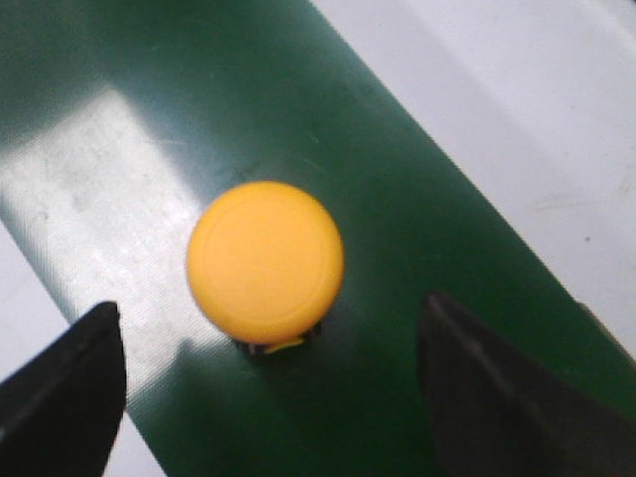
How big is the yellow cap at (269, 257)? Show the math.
Actual size ≈ 4.1 cm
Opposite edges: (209, 318), (321, 206)
Apparent size = √((321 − 209)² + (318 − 206)²) = 158 px
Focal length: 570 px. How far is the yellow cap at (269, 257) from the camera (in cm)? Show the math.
Depth = focal length × actual size ÷ apparent size = 570 × 4.1 ÷ 158 = 14.8 cm
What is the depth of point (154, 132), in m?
0.221
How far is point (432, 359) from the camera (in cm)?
10.5
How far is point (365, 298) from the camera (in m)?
0.205
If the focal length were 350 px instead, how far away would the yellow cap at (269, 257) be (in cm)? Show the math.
Depth = focal length × actual size ÷ apparent size = 350 × 4.1 ÷ 158 = 9.1 cm
